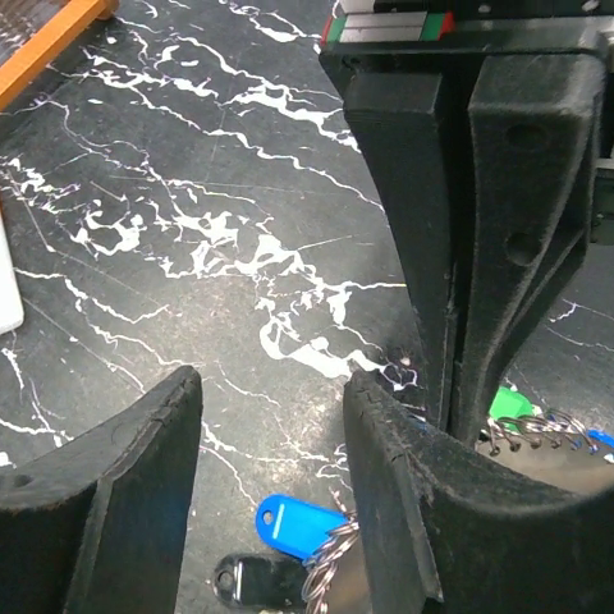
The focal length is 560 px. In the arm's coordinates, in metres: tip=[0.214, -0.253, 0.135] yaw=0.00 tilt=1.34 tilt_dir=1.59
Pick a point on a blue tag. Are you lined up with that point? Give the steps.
Blue tag: at (294, 523)
Spot straight below the gripper: (297, 465)
Error right in the picture: about -0.001 m
Error up in the picture: about -0.027 m
Picture right, in the arm's axes = (cos(yaw), sin(yaw)) = (cos(0.00), sin(0.00)) = (1.000, 0.000)
Picture up, in the arm's axes = (-sin(yaw), cos(yaw)) = (0.000, 1.000)
Move = error right * picture right + error up * picture up = -0.001 * (1.000, 0.000) + (-0.027) * (0.000, 1.000) = (-0.001, -0.027) m
Target = tip + move = (0.214, -0.253) + (-0.001, -0.027) = (0.213, -0.280) m
Length of the move = sqrt((-0.001)^2 + (-0.027)^2) = 0.027 m
Lined up (within 0.02 m)? 0.027 >= 0.02, so no
